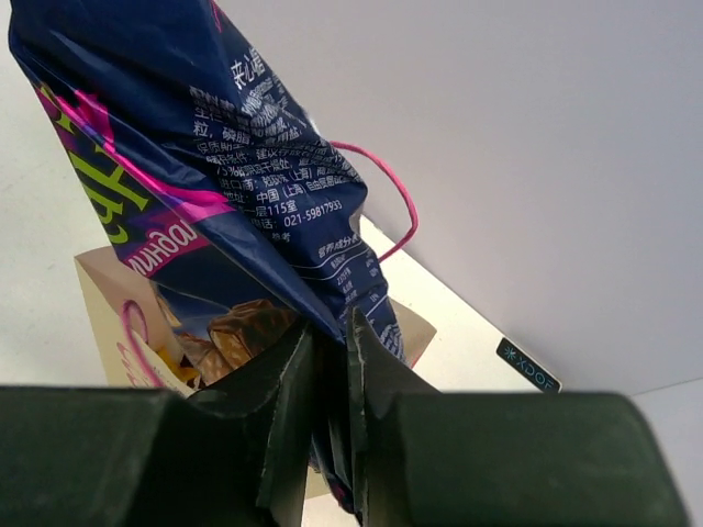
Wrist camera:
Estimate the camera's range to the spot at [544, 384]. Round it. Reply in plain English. Looking through the camera, the spot at [544, 384] is about 63 centimeters away.
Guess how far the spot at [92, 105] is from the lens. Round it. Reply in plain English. Relative to the camera, the spot at [92, 105] sits at a depth of 10 centimeters.
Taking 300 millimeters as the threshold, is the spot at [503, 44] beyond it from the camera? yep
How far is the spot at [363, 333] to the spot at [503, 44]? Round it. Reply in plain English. A straight line from the spot at [363, 333] to the spot at [503, 44] would be 40 centimeters long.
